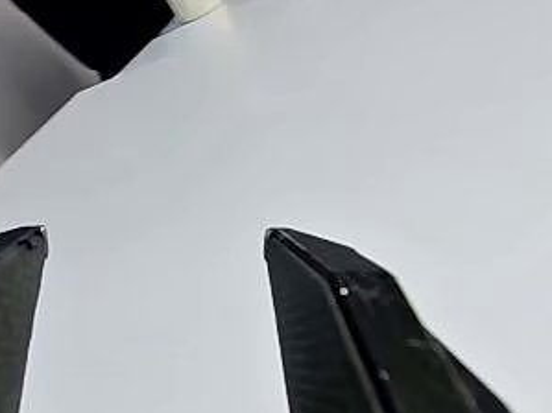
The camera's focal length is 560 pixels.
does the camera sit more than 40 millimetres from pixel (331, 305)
yes

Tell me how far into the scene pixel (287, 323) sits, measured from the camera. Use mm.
Roughly 89 millimetres from the viewpoint.

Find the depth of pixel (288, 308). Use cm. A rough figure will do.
About 9 centimetres.

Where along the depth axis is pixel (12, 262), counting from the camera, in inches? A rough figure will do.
Looks like 3 inches.

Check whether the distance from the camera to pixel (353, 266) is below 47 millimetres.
no

